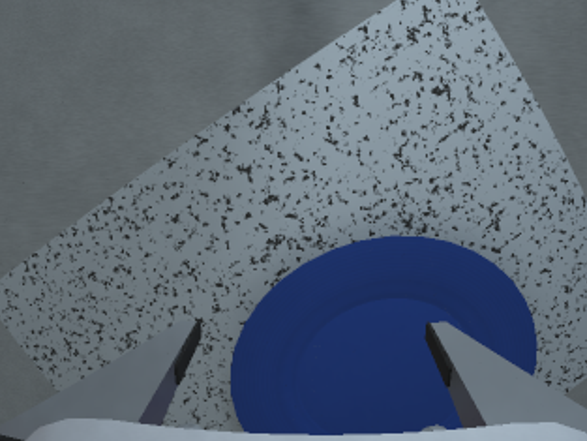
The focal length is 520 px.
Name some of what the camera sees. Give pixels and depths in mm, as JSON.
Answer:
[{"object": "plate", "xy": [370, 338], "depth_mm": 412}]

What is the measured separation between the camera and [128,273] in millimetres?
404

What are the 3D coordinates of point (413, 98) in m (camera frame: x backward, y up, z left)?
(-0.366, 0.088, -0.088)

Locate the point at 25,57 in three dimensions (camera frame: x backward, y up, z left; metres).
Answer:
(-0.360, 0.123, 0.214)

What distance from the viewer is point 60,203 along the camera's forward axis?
39.0cm

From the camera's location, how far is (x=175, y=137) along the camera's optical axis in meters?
0.376

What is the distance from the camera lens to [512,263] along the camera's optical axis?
400mm

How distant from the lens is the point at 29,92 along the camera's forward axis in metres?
0.367

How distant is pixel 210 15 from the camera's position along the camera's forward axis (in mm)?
352

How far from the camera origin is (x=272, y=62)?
1.184 feet

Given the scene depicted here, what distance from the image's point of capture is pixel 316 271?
0.387 m
